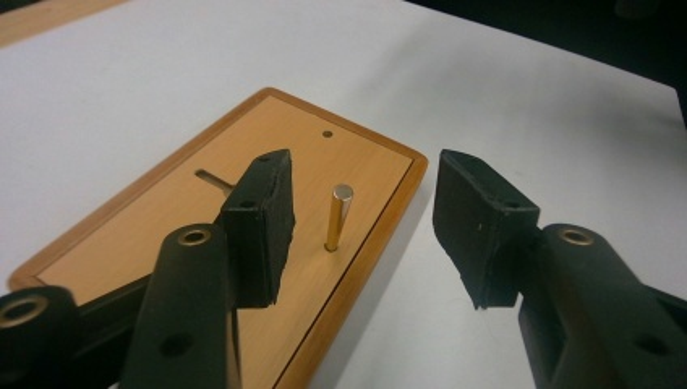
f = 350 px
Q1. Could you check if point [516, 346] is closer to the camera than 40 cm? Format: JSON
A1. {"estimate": true}

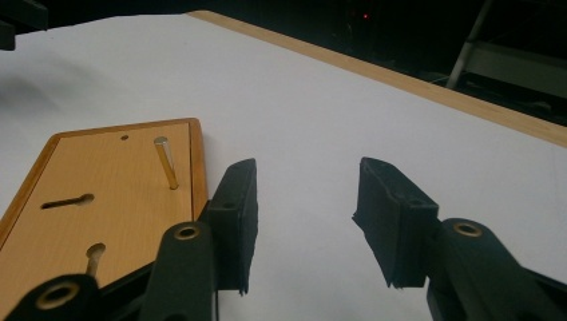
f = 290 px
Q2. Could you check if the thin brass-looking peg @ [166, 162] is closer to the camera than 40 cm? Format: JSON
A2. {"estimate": true}

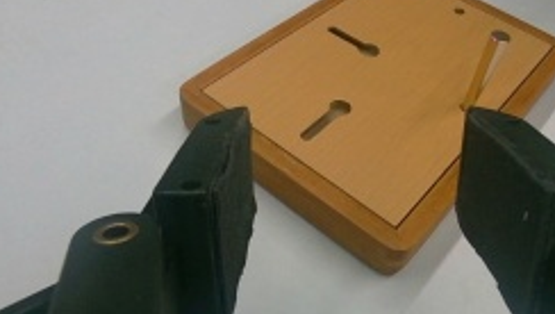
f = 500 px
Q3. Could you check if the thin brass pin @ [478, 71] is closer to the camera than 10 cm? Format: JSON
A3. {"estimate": false}

